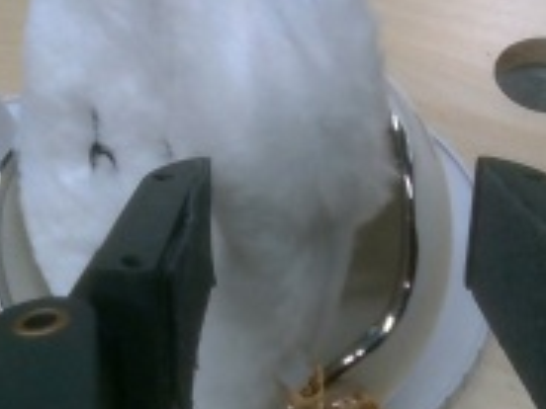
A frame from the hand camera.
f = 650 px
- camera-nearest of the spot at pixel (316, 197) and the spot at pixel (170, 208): the spot at pixel (170, 208)
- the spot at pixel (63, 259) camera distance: 18.4 centimetres
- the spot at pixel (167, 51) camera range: 14.1 centimetres
